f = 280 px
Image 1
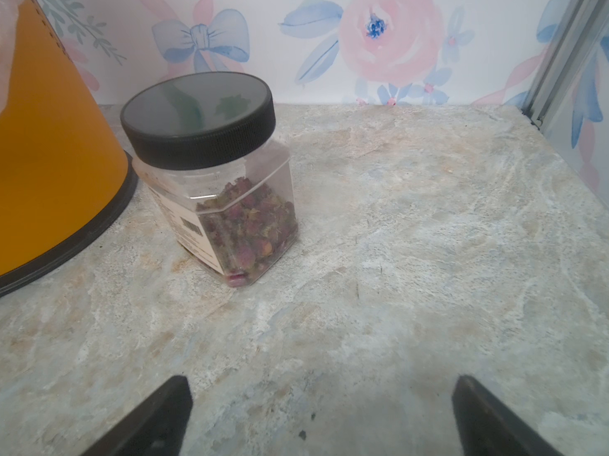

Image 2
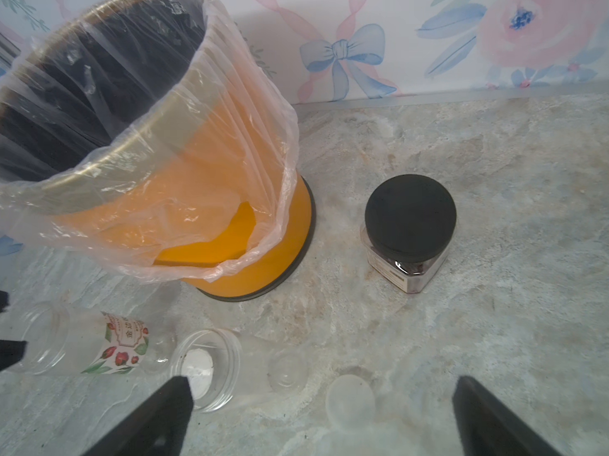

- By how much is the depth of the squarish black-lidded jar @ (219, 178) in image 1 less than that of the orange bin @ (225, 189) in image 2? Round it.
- 9 centimetres
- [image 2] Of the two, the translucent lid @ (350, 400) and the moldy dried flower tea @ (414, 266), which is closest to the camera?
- the moldy dried flower tea
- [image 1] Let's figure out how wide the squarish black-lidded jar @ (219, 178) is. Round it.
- 9 centimetres
